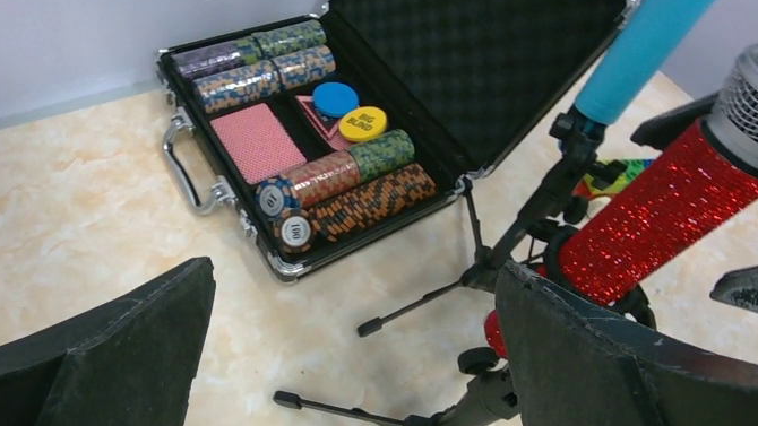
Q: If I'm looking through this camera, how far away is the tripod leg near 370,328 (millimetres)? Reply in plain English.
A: The distance from the camera to the tripod leg near 370,328 is 413 mm.
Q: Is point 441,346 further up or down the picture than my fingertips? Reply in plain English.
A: Point 441,346 is further down in the picture.
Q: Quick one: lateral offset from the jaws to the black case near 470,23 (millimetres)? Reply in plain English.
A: The lateral move that lines the hand up with the black case near 470,23 is 119 mm to the right.
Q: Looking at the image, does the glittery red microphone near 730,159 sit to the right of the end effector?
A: Yes
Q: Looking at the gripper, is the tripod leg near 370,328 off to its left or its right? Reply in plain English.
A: The side of the gripper that the tripod leg near 370,328 is on is the right.
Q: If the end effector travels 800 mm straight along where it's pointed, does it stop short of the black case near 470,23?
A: No
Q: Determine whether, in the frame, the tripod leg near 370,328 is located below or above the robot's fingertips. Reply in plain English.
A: In the frame, the tripod leg near 370,328 is below the robot's fingertips.
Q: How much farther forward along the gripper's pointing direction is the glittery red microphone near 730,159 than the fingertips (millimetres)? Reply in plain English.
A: The along-axis distance from the fingertips to the glittery red microphone near 730,159 works out to 58 mm.
